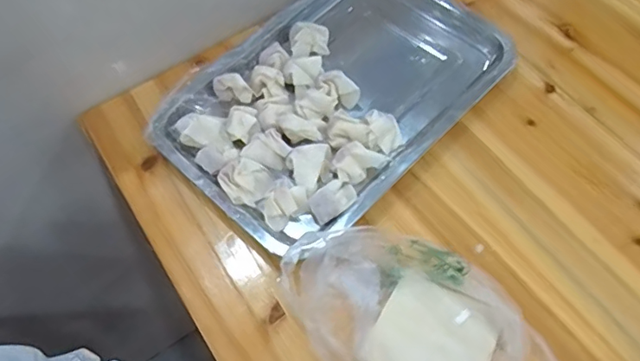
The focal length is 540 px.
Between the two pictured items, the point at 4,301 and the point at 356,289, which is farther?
the point at 4,301

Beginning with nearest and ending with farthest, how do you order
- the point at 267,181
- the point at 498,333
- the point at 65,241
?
1. the point at 498,333
2. the point at 267,181
3. the point at 65,241

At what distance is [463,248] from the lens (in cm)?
43.3

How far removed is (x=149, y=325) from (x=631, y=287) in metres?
0.885

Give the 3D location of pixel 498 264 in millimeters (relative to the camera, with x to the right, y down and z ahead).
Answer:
(139, 65, 422)

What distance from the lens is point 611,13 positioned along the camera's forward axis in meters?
0.546

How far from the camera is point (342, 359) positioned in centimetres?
37.1

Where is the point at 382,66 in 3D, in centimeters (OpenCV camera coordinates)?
(5.9, -10.8, 51.5)

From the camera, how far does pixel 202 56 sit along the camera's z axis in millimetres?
527

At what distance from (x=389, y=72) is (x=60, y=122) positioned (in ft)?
1.028

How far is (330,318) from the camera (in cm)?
38.3

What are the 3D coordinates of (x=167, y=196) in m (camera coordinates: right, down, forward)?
(-0.131, 0.014, 0.460)

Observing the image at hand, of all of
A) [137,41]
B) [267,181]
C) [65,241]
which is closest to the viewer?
[267,181]

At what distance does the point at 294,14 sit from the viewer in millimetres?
533

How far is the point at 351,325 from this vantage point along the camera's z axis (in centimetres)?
39.0

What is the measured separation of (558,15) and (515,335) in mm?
341

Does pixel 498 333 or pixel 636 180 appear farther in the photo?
pixel 636 180

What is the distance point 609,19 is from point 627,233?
23.3cm

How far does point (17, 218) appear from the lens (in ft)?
1.813

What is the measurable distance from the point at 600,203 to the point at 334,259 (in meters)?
0.227

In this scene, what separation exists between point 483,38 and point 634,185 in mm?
184

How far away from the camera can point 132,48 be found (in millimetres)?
492

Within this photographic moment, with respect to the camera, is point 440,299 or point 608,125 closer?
point 440,299
